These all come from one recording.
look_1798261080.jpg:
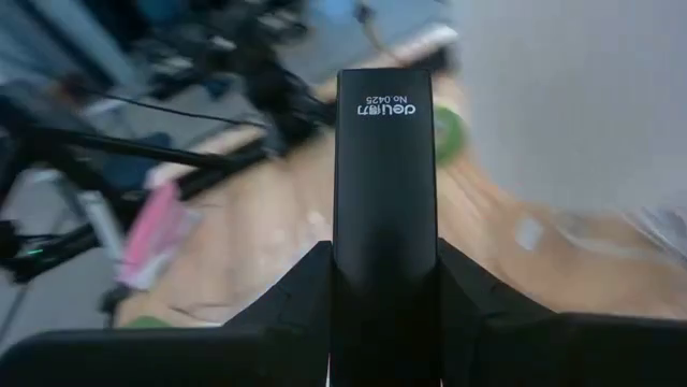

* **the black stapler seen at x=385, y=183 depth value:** 0.09 meters
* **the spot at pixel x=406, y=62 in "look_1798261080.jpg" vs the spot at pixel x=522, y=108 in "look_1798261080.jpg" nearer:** the spot at pixel x=522, y=108 in "look_1798261080.jpg"
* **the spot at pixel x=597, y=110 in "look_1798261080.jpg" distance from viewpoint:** 0.17 meters
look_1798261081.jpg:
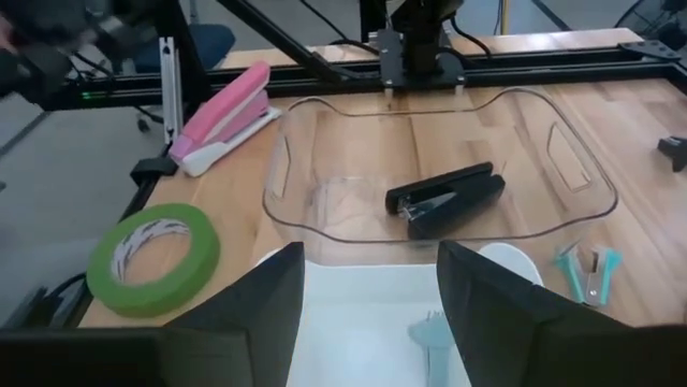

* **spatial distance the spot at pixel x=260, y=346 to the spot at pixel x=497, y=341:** 0.05 meters
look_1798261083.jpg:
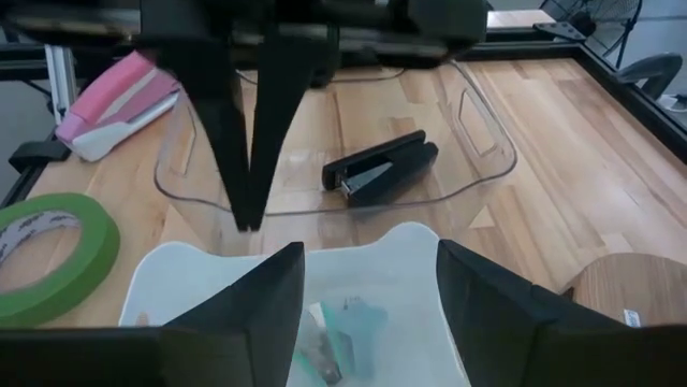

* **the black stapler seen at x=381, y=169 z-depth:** 0.34 meters
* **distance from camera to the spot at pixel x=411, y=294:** 0.27 meters
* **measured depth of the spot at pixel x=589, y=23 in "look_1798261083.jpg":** 1.79 meters
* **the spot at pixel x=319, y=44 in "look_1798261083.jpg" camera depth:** 0.12 meters
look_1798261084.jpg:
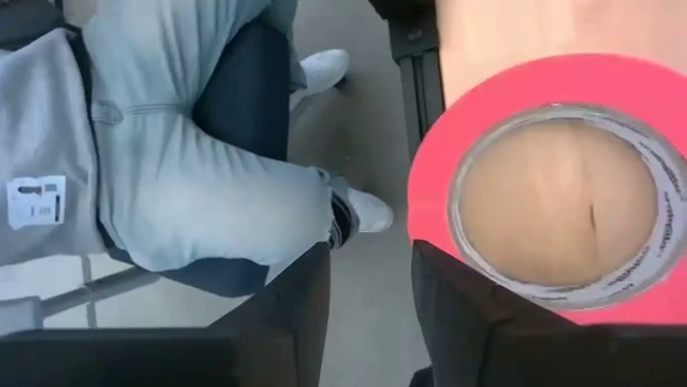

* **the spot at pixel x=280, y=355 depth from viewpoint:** 0.05 meters
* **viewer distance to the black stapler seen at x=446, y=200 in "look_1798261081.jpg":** 0.35 meters
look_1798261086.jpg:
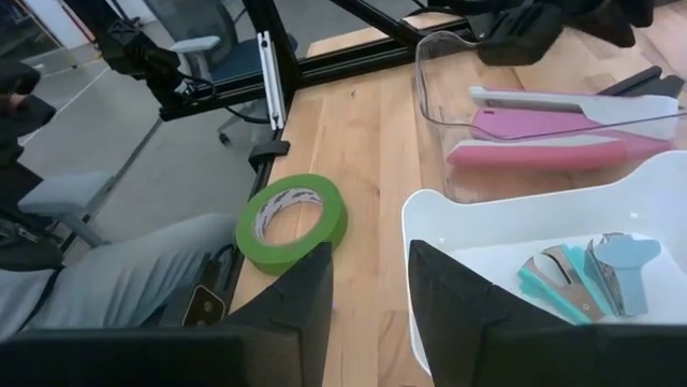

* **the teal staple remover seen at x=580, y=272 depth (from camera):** 0.24 meters
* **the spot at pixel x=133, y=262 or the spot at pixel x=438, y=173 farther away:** the spot at pixel x=133, y=262
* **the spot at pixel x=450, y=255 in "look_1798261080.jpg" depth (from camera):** 0.09 meters
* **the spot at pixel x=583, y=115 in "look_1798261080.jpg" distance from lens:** 0.18 meters
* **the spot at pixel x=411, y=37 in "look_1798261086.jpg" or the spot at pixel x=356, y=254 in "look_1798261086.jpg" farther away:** the spot at pixel x=411, y=37 in "look_1798261086.jpg"
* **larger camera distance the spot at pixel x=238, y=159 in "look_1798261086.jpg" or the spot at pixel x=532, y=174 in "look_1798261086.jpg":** the spot at pixel x=238, y=159 in "look_1798261086.jpg"
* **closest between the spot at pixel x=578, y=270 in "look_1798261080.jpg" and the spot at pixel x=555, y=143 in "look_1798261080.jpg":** the spot at pixel x=555, y=143 in "look_1798261080.jpg"
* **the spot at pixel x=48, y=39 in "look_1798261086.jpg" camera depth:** 4.52 meters
